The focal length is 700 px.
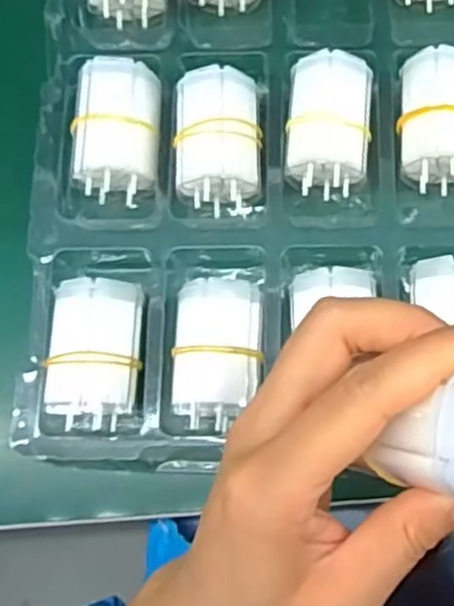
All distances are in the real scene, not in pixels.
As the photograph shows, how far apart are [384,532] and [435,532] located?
0.015m

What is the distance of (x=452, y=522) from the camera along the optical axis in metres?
0.200

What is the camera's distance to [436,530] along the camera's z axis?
0.200m

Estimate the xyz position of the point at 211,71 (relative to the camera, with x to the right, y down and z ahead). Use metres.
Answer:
(-0.006, -0.106, 0.327)

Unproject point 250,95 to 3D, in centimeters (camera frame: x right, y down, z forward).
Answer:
(1.2, -9.7, 33.1)

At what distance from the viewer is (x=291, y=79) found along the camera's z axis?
333 mm

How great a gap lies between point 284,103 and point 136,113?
69 millimetres

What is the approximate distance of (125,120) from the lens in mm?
334

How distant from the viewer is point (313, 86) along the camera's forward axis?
321 mm

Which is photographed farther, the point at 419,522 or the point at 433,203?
the point at 433,203

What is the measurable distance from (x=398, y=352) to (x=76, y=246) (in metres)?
0.195

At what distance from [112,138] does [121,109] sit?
14 millimetres

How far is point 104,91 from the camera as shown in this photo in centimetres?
33.4

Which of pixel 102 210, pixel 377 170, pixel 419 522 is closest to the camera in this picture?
pixel 419 522

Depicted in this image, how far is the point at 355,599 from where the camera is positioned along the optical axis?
0.203 m

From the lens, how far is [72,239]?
339 mm

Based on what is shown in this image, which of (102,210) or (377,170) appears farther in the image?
(102,210)

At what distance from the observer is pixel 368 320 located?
20.4 centimetres

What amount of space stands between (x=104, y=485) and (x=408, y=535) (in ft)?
0.559

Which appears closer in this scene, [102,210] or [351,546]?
[351,546]

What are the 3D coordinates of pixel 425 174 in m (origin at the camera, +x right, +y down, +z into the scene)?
(0.090, -0.058, 0.309)

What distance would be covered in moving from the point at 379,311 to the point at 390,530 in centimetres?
6.4

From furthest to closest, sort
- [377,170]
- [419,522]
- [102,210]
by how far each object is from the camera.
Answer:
[102,210] → [377,170] → [419,522]
